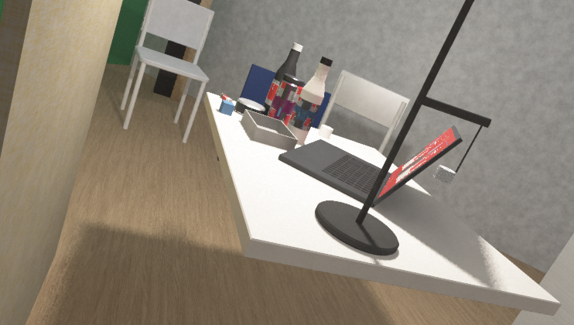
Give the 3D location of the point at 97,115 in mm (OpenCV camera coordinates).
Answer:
(-1195, -295, 2622)

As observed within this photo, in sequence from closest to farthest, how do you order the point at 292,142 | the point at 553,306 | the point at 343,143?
the point at 553,306 < the point at 292,142 < the point at 343,143

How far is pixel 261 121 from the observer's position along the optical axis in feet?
3.608

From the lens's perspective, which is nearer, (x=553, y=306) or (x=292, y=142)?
(x=553, y=306)

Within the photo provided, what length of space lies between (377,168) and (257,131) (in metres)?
0.383

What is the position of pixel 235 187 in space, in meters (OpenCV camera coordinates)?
(-0.083, 0.041, 0.672)

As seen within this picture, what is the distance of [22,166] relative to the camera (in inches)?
20.46

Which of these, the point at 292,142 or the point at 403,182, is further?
the point at 292,142

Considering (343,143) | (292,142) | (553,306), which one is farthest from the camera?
(343,143)

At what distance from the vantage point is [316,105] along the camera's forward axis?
3.501ft

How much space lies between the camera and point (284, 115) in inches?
45.25

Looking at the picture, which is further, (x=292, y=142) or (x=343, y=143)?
(x=343, y=143)

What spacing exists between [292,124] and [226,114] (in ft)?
0.577

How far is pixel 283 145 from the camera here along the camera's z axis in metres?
0.986

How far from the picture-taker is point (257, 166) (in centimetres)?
80.3

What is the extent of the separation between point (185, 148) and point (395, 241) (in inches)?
85.79

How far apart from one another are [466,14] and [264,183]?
16.34 inches

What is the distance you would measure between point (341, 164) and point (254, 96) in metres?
1.670

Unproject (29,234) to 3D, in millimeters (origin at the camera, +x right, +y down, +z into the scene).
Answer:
(-450, 127, 731)

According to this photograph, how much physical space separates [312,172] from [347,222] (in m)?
0.216

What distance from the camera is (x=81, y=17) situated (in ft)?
2.028

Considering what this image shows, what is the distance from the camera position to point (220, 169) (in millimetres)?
2587

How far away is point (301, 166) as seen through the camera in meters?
0.882
